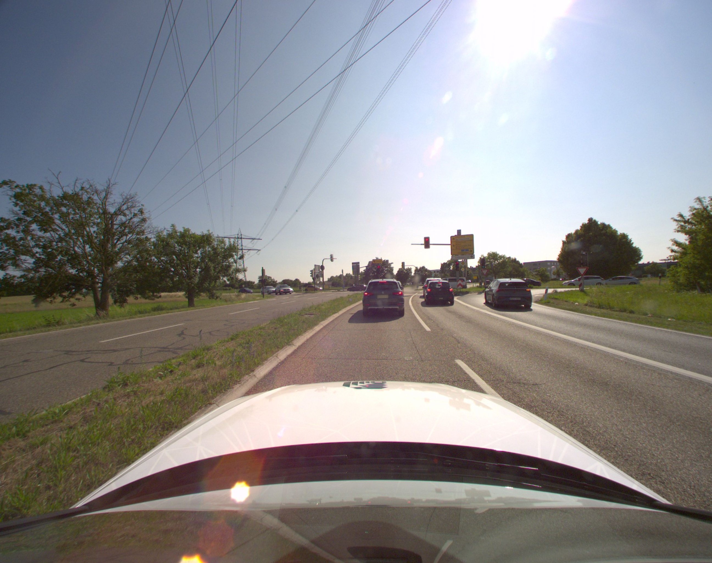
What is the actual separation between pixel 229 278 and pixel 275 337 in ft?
59.8

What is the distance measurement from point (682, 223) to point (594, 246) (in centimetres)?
2490

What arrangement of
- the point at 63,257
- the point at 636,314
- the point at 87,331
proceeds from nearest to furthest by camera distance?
1. the point at 87,331
2. the point at 636,314
3. the point at 63,257

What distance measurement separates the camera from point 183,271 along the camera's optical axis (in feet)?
65.6

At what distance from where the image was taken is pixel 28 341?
746 centimetres

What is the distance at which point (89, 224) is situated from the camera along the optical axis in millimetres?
13454

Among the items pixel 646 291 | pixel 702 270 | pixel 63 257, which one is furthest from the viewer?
pixel 646 291

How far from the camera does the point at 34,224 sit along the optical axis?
1028 centimetres

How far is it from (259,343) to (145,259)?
16702mm

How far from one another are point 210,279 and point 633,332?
2209cm

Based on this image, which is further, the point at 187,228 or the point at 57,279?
the point at 187,228

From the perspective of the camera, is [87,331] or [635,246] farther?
[635,246]

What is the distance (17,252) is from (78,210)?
10.0 feet

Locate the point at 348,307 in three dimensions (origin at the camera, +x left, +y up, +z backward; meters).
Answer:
(0.69, -1.50, -14.60)

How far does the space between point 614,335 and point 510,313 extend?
15.3ft

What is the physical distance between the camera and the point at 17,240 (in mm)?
11176

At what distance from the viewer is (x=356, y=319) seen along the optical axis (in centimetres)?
1060

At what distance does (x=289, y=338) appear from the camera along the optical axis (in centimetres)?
643

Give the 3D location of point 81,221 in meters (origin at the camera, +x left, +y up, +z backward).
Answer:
(13.43, 2.78, -12.83)

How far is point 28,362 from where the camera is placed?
5277mm

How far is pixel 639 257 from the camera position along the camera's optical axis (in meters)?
38.9

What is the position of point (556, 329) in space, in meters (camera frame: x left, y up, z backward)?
(-5.73, -1.44, -7.80)

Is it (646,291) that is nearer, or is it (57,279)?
(57,279)
